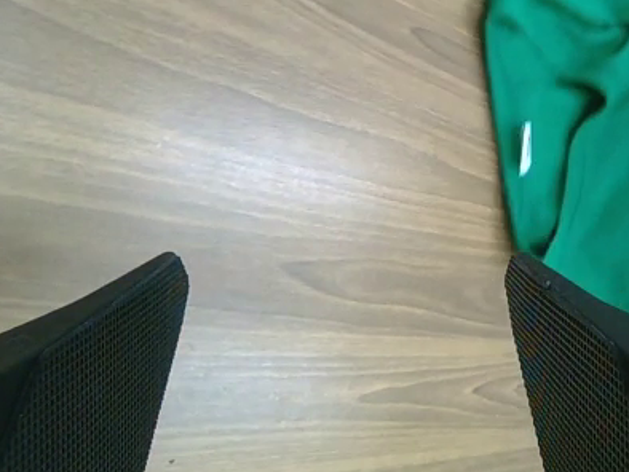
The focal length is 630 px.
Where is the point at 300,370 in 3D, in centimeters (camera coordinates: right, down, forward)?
(-0.7, 7.1, 33.7)

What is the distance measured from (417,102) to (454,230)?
85 mm

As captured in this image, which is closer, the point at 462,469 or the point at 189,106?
the point at 189,106

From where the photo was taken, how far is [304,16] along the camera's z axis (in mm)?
314

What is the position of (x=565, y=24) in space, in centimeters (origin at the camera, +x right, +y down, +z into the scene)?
(18.3, -15.4, 43.0)

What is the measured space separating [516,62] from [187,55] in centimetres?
22.9

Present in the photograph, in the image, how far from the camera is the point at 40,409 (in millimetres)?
91

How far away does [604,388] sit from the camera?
88 mm

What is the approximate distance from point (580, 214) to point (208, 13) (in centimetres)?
31.5

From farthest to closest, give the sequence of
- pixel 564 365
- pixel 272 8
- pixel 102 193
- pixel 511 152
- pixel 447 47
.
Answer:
1. pixel 511 152
2. pixel 447 47
3. pixel 272 8
4. pixel 102 193
5. pixel 564 365

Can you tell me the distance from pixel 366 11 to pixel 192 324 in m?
0.188

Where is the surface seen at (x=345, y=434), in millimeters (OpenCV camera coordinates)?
(18, 111, 360)

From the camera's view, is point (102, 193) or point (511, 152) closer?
point (102, 193)

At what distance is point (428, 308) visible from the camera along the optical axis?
387 millimetres

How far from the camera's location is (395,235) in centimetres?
36.5

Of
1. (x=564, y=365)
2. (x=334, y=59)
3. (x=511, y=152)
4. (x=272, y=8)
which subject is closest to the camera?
(x=564, y=365)

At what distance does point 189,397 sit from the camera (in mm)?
303

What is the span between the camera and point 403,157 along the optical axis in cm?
36.2

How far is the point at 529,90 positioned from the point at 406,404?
224mm

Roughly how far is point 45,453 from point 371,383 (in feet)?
0.944

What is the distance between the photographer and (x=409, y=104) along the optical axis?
0.360 m

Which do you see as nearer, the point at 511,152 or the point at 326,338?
the point at 326,338

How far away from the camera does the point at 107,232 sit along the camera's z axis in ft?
0.894
